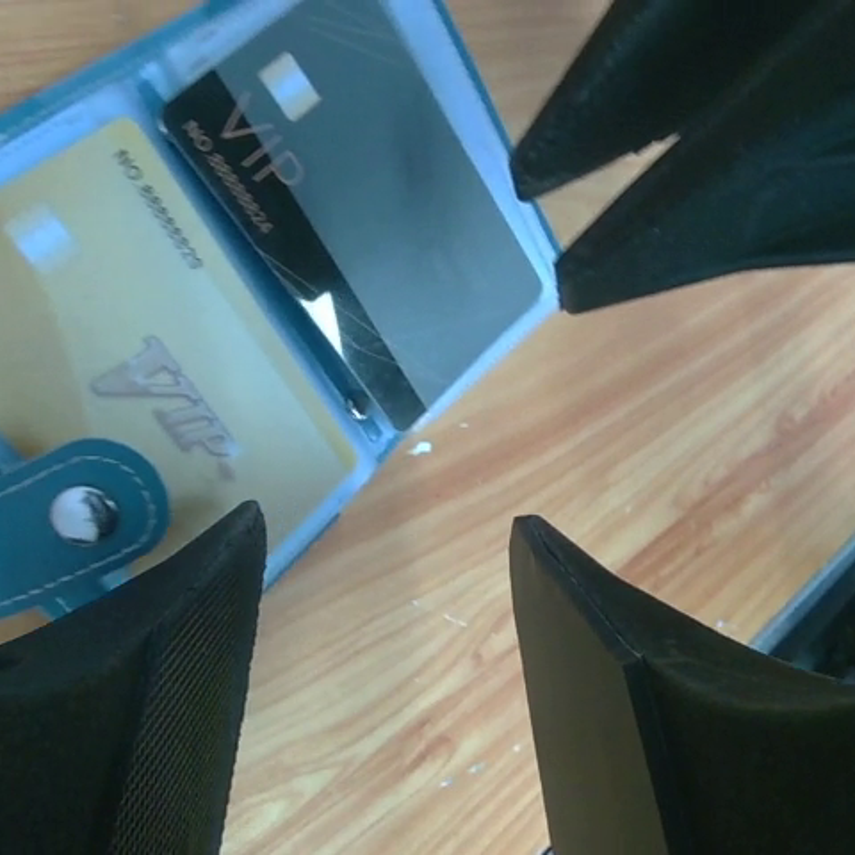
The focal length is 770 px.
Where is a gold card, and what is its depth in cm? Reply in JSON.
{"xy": [68, 294], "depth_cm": 13.6}
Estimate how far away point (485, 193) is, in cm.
18.1
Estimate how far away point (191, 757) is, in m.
0.092
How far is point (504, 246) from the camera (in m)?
0.186
